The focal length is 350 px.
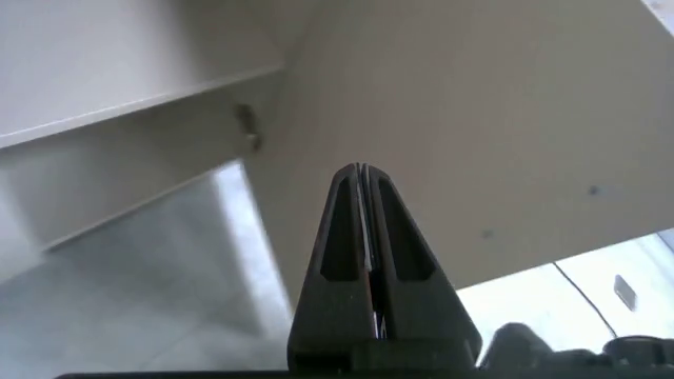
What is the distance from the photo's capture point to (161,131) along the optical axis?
0.676 m

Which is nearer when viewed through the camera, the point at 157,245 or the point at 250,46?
the point at 250,46

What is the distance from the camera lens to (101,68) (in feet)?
1.271

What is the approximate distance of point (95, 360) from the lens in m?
0.590

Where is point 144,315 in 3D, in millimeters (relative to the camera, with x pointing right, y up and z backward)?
(-370, -233, -656)

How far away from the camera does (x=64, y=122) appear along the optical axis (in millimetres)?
349

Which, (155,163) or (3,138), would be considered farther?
(155,163)

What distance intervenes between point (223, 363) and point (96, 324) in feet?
0.820

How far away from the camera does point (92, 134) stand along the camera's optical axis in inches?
23.64

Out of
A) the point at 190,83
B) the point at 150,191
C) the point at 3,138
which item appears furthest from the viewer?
the point at 150,191

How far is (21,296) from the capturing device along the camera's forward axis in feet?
1.835

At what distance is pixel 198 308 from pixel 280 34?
1.843ft

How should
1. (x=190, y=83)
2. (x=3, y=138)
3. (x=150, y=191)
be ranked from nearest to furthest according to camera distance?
(x=3, y=138)
(x=190, y=83)
(x=150, y=191)

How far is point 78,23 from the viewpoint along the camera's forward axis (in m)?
0.395

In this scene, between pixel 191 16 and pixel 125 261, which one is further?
pixel 125 261

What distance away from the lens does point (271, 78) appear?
1.824ft

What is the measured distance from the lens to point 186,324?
694mm

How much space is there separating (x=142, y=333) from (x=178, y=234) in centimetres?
20.2

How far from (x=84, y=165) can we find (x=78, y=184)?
0.036 meters

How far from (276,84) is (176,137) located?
0.274 meters

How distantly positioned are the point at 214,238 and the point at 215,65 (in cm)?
43.0

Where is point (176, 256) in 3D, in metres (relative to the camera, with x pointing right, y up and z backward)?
(-0.339, -0.130, -0.722)

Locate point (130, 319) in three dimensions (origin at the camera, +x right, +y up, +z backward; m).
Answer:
(-0.389, -0.235, -0.639)
